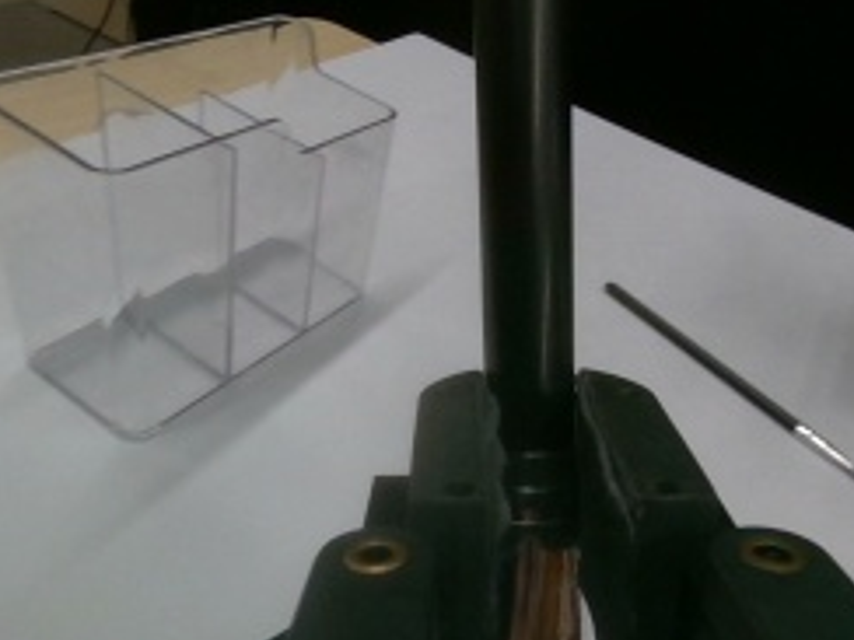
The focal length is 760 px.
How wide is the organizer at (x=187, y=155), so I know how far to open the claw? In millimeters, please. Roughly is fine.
~130 mm.
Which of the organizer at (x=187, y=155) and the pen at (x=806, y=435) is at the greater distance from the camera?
The pen.
